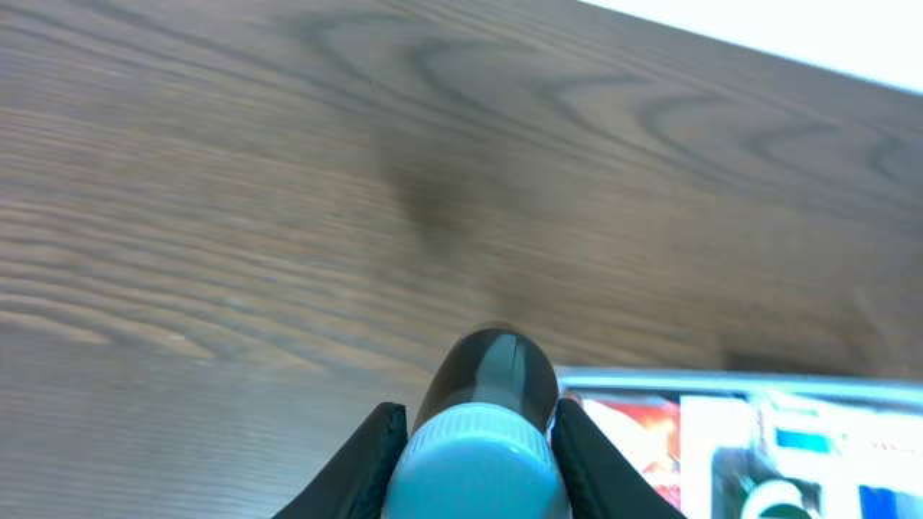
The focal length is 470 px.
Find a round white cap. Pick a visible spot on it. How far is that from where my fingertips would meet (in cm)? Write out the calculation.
Where the fingertips would meet: at (460, 426), depth ~ 9.5 cm
Round white cap: at (476, 470), depth ~ 6.8 cm
Forward = object depth - fingertip depth = 6.8 - 9.5 = -2.7 cm
Right of the fingertips ~ 0.3 cm
Down from the fingertips ~ -0.3 cm
Total distance = sqrt(forward**2 + right**2 + down**2) = sqrt((-2.7)**2 + 0.3**2 + (-0.3)**2) = 2.7 cm
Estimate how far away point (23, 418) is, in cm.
27.2
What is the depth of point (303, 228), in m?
0.33
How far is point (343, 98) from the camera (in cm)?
35.8
